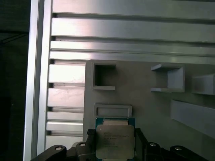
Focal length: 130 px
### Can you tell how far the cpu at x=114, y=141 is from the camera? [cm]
14.6 cm.

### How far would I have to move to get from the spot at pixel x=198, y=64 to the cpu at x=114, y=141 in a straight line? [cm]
18.6 cm.

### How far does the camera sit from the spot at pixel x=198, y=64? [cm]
22.0 cm.

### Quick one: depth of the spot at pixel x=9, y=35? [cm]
99.5 cm.

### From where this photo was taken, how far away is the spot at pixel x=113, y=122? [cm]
15.5 cm.

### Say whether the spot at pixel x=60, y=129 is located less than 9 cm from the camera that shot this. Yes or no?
No.

